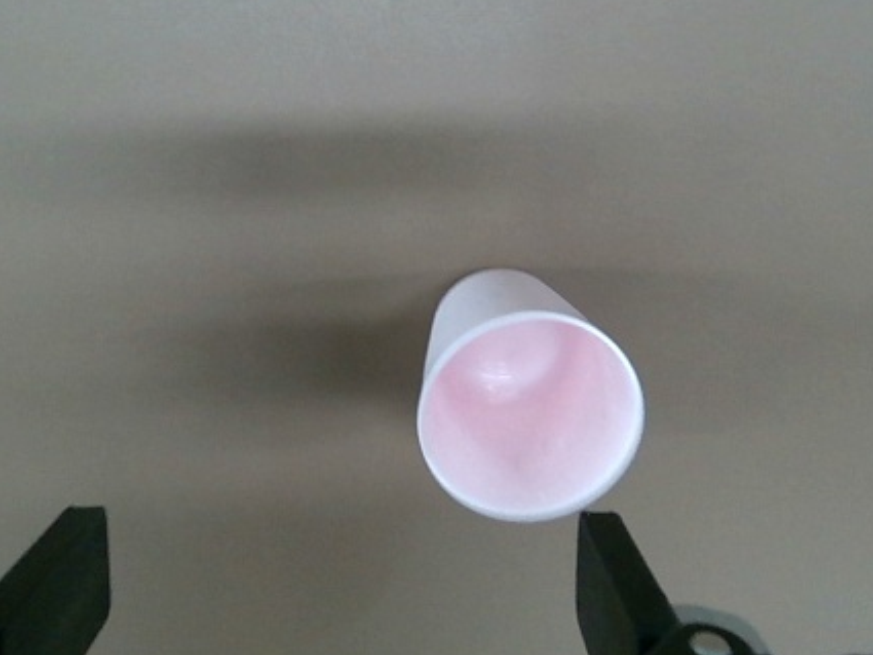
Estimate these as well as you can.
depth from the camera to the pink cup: 335 millimetres
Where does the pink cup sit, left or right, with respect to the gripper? Right
